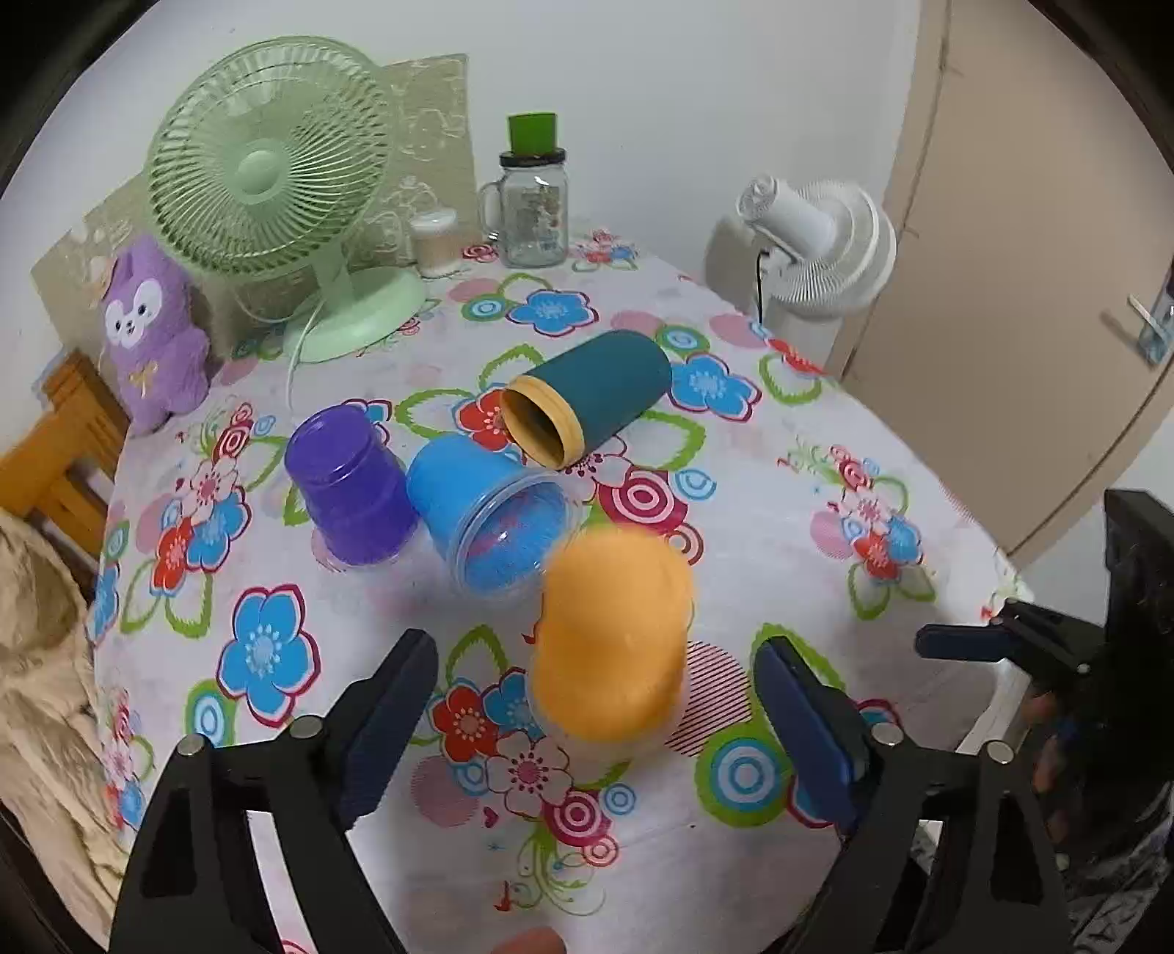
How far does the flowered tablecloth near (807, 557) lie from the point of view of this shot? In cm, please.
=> Approximately 25.7 cm.
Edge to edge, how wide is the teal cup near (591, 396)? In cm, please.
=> Approximately 6.3 cm.
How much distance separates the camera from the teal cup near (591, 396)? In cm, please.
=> Approximately 26.2 cm.
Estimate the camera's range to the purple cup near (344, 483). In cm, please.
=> Approximately 19.9 cm.
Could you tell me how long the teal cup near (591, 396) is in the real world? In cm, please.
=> Approximately 11.9 cm.
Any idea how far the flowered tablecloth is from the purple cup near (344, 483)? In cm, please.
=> Approximately 26.6 cm.
